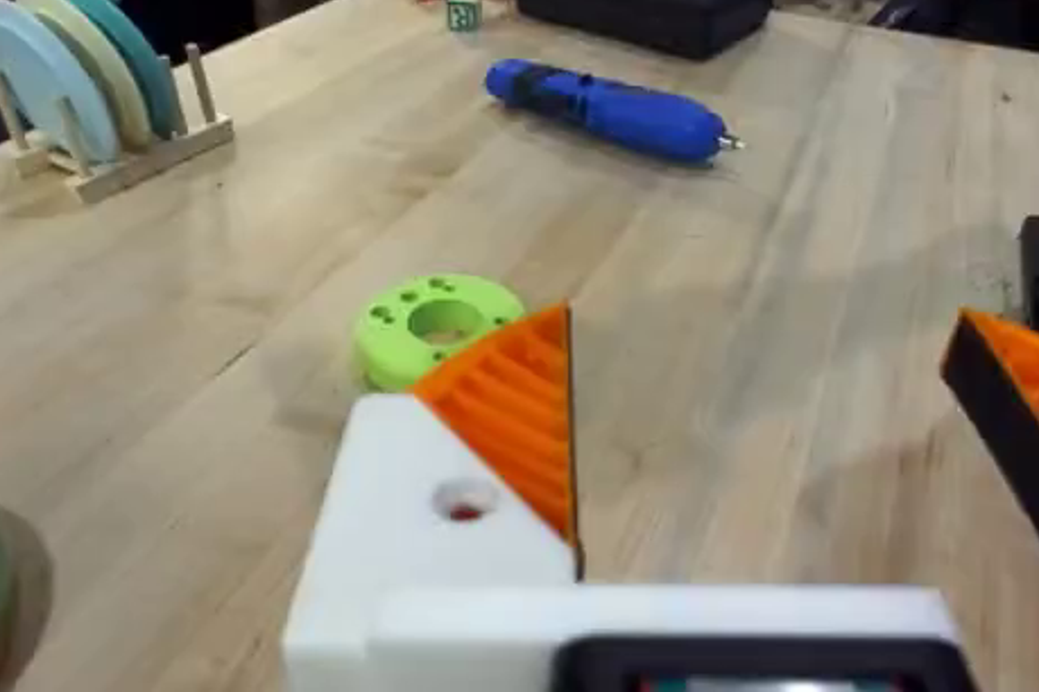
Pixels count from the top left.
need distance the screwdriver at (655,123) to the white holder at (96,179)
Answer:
38.0 centimeters.
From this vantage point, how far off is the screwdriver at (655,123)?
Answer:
60.0 centimeters.
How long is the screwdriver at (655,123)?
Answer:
21.4 centimeters.
